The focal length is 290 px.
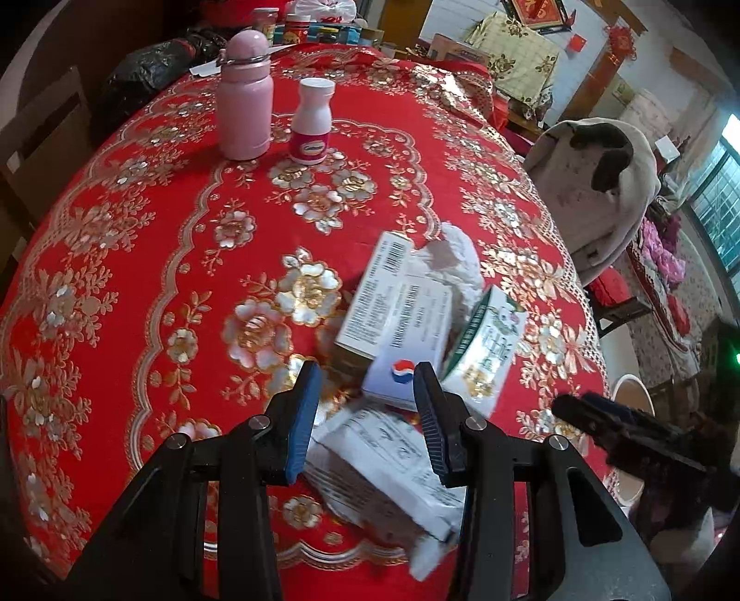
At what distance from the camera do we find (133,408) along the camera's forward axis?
0.154 meters

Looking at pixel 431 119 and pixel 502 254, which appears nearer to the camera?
pixel 502 254

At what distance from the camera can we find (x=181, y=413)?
6.53 inches

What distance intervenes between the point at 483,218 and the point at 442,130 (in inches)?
10.26

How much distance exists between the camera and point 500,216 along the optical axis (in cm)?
36.9

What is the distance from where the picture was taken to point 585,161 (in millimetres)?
638

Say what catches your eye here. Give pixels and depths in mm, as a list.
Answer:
- white packet (393,472): 146 mm

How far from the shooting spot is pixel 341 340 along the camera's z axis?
0.559 feet

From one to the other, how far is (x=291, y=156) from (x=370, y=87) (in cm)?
40.3

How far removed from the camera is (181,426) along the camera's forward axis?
0.161m

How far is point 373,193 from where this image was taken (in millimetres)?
322

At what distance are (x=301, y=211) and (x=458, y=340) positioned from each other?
0.199 metres

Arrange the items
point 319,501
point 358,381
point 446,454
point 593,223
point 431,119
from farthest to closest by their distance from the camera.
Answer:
1. point 593,223
2. point 431,119
3. point 358,381
4. point 319,501
5. point 446,454

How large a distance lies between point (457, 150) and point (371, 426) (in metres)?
0.473

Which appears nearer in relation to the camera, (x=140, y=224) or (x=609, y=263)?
(x=140, y=224)

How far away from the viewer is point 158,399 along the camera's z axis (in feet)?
0.541

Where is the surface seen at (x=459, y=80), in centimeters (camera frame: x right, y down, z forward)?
(25.0, -59.6, 56.3)

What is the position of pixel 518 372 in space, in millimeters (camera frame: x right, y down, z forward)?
(151, 70, 249)
